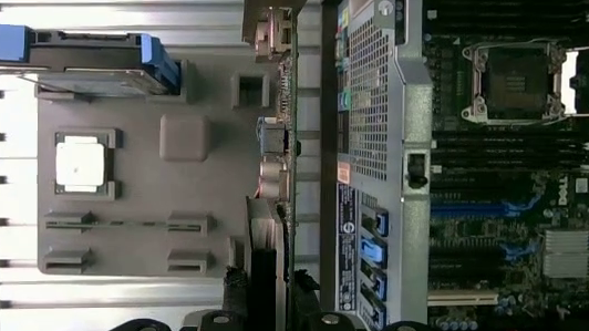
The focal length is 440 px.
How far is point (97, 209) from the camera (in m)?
0.404
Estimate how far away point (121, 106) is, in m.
0.401
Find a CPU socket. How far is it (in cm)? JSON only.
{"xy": [516, 75], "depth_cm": 39.7}
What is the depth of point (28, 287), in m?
0.415
